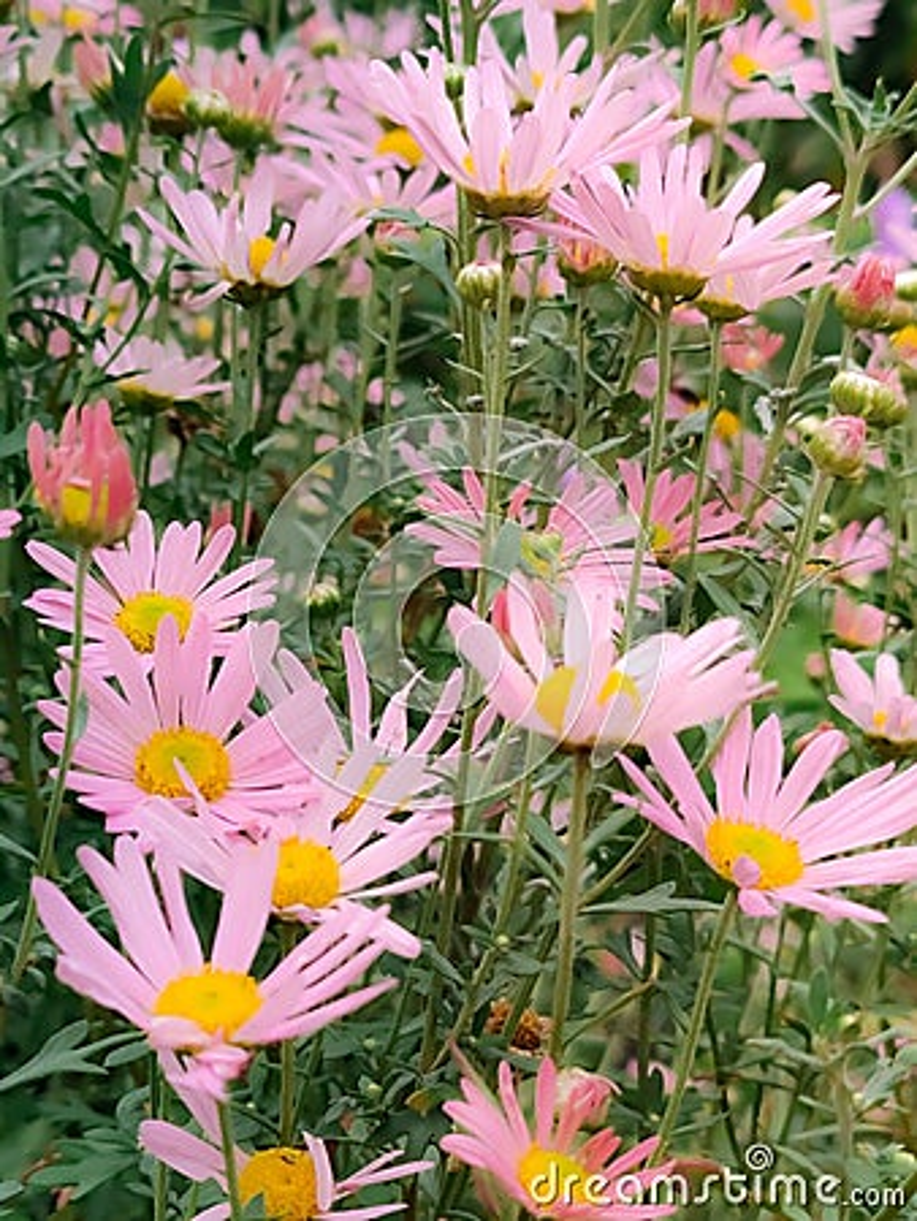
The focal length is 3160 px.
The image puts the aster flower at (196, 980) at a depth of 512mm.
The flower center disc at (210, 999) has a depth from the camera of 506mm.
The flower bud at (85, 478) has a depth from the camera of 525mm.
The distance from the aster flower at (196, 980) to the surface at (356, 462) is 251mm.
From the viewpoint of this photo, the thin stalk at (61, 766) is 541mm away.
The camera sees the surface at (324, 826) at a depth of 551mm.
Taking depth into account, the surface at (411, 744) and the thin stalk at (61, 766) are 77mm apart.
